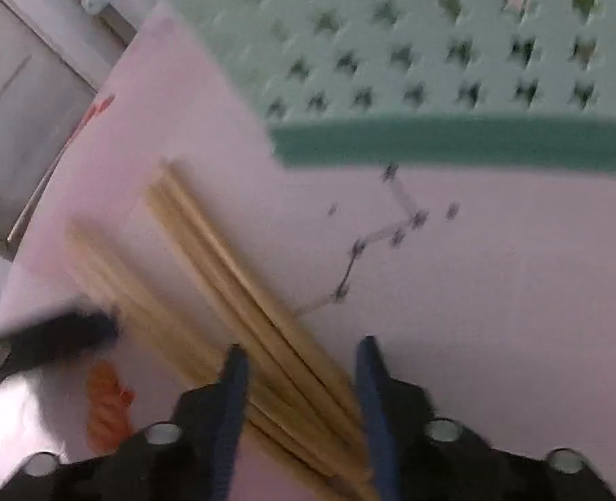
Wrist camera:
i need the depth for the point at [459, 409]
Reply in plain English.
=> Its depth is about 109mm.
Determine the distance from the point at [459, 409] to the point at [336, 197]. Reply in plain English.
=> 93mm or so.
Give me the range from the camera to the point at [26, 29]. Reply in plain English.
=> About 1304mm.
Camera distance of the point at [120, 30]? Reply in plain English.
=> It's roughly 1362mm from the lens.
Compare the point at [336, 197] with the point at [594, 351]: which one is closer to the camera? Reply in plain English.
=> The point at [594, 351], by the look of it.
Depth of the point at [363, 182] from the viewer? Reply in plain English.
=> 163mm or so.
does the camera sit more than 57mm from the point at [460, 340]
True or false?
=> true
